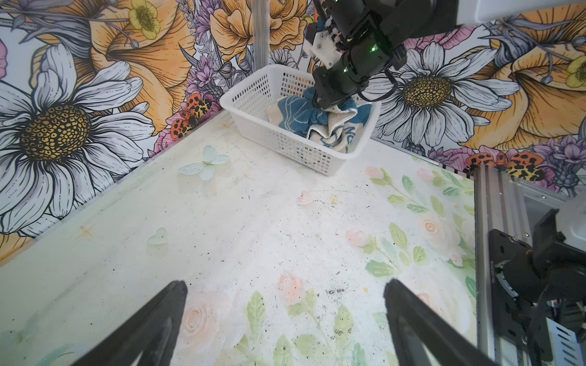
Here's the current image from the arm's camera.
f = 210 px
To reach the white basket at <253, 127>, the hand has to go left.
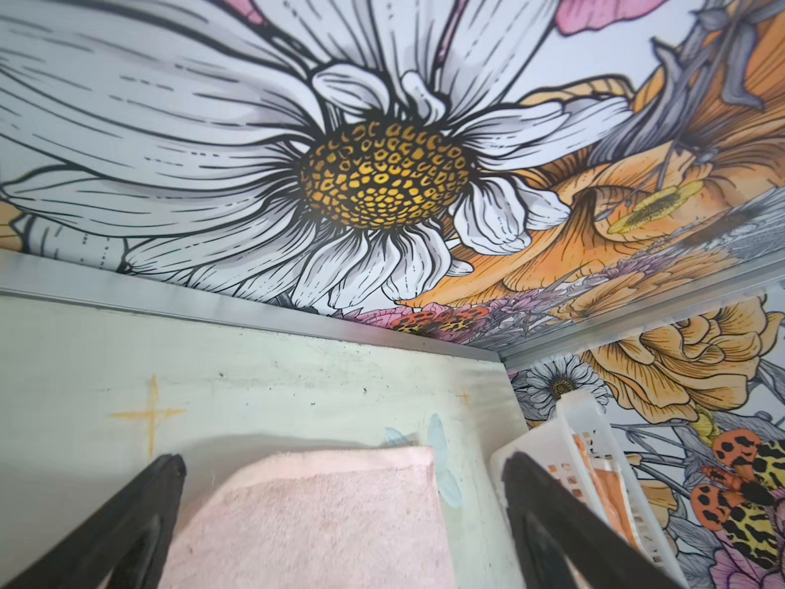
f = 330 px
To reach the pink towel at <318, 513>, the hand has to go left.
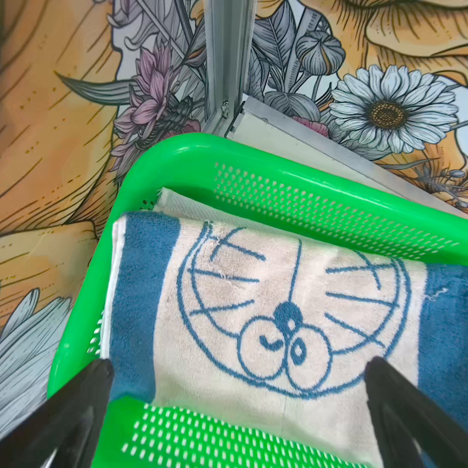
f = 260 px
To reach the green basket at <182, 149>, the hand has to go left.
